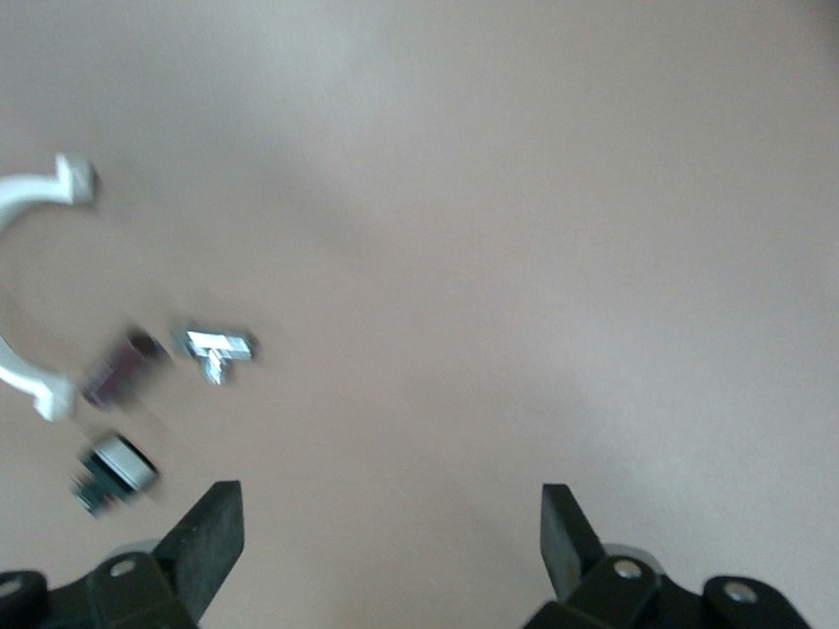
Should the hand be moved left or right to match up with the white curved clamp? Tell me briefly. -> From what I can see, left.
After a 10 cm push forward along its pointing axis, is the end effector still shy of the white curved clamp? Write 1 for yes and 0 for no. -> 1
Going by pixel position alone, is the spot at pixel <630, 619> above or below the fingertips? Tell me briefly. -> The spot at pixel <630, 619> appears below the fingertips in the photo.
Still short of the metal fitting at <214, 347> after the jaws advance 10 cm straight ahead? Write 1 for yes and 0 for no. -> 1
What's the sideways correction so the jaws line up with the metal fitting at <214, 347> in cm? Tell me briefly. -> Close to 15.1 cm left.
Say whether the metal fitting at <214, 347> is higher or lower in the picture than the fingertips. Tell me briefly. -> In the picture, the metal fitting at <214, 347> appears higher than the fingertips.
